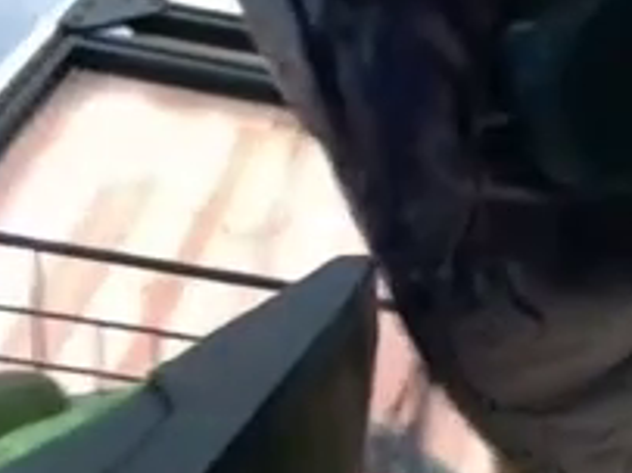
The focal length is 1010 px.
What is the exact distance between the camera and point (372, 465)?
1.580 ft

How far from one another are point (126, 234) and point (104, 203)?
0.031 metres

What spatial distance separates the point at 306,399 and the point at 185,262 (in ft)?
1.660

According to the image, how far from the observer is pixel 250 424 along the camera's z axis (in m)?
0.071

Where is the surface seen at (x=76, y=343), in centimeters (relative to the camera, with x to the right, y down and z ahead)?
(-11.4, 5.1, 53.3)

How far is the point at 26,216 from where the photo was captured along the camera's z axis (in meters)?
0.607

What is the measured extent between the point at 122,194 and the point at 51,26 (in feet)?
0.531

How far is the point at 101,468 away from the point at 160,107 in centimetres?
62.9

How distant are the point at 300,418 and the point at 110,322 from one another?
46.4cm

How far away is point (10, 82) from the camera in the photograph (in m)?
0.672

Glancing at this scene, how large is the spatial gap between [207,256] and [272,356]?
1.657ft

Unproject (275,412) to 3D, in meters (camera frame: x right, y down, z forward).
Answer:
(-0.002, 0.012, 0.075)

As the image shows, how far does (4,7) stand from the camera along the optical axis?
7.501ft

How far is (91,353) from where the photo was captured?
0.530 metres

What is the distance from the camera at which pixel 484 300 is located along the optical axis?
90mm

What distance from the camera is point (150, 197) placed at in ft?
2.034

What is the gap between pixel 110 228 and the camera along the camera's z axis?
0.599 meters

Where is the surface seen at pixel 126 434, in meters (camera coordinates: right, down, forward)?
(-0.012, 0.013, 0.071)
